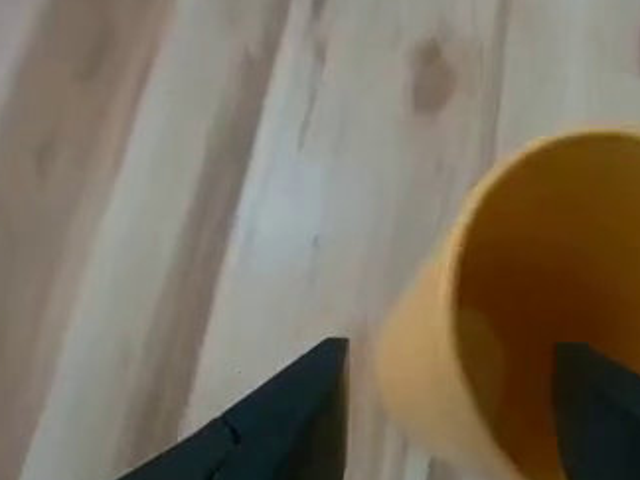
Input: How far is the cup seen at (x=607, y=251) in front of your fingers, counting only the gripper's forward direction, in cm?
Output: 7.1 cm
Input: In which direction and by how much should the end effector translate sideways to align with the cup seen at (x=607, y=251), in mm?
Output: right by 46 mm
